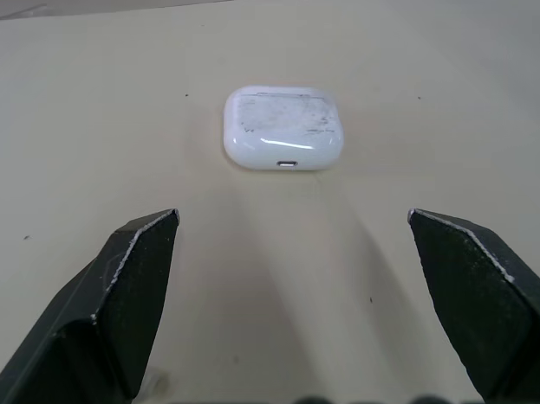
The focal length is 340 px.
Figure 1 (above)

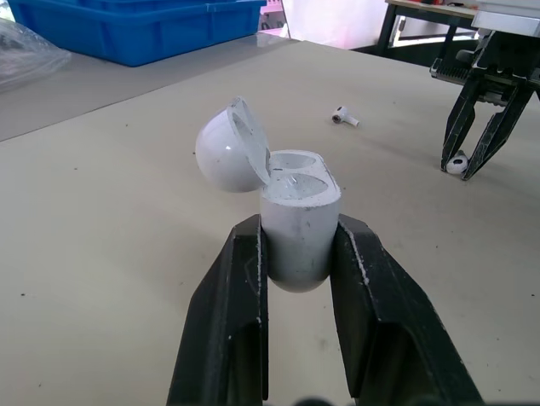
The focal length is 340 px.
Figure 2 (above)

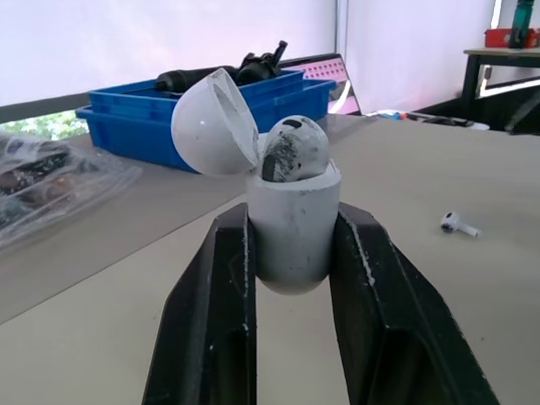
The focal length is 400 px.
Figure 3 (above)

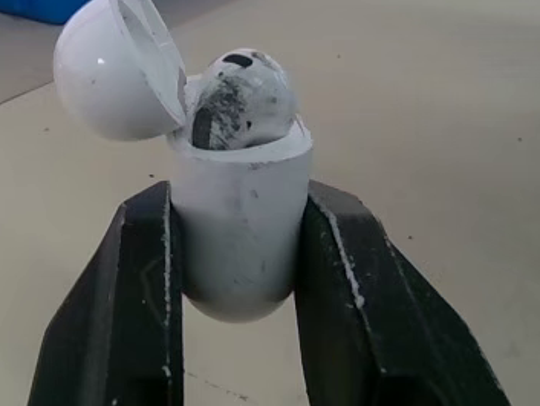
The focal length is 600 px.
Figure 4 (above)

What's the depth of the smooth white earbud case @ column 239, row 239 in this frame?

81mm

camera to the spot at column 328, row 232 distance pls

80mm

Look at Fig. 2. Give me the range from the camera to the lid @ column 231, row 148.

72mm

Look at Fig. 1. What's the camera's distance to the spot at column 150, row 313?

75mm

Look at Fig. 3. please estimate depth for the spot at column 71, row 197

351mm

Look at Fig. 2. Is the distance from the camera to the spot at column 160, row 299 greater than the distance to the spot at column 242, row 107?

yes

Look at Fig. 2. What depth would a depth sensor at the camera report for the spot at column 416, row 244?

191mm

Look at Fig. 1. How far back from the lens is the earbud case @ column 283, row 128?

140mm

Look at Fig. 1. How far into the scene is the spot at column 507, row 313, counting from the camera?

62mm

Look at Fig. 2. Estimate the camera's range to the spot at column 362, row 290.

65mm

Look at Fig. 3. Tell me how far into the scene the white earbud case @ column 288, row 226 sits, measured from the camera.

78mm

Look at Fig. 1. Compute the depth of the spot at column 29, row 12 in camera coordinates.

206mm

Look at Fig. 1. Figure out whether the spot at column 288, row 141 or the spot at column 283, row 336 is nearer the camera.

the spot at column 283, row 336

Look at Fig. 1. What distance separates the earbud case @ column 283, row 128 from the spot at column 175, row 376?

97mm

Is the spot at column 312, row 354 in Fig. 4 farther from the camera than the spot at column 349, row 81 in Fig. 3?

no

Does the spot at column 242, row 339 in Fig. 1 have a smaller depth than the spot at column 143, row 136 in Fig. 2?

yes

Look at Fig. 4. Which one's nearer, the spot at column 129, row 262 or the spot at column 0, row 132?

the spot at column 129, row 262

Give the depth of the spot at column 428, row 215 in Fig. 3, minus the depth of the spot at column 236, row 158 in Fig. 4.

260mm

